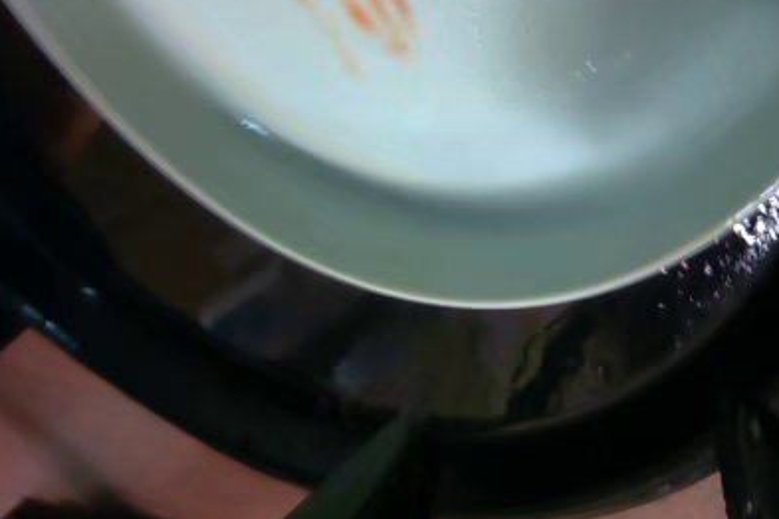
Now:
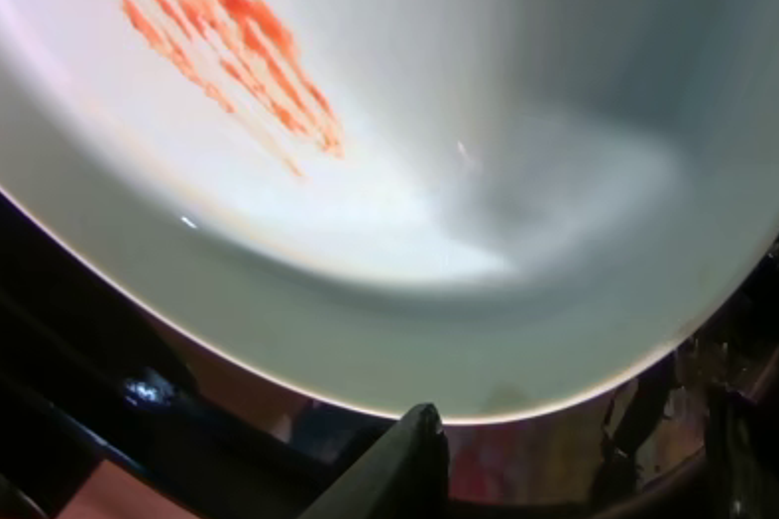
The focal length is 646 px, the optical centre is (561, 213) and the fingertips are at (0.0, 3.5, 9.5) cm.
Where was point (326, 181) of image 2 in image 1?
[385, 81]
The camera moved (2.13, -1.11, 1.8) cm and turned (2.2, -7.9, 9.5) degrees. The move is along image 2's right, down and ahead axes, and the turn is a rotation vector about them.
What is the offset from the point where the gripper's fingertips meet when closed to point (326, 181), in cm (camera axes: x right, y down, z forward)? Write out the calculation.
Same point in image 1: (385, 81)
Lens distortion: small
Corrected for the turn = (385, 81) rotated by (-2.2, 7.9, -9.5) degrees = (462, 132)
Shift in x = 462 − 326 = 136 px
Pixels from centre = 462 − 561 = -99 px
Depth = (focal length × move right − pixels from centre × move ahead) / shift = (646 × 2.13 − (-99) × 1.8) / 136 = (1375.98 − (-178.2)) / 136 = 1554.18 / 136 = 11.4 cm
Right of the camera = (x − centre x) × depth / focal length = (326 − 561) × 11.4 / 646 = -4.1 cm
Down from the camera = (y − centre y) × depth / focal length = (181 − 213) × 11.4 / 646 = -0.6 cm
Offset = (right, down, depth) − fingertips = (-4.1, -0.6, 11.4) − (0.0, 3.5, 9.5) = (-4.1, -4.1, 1.9) cm
Would the fingertips close on that exact spot? no
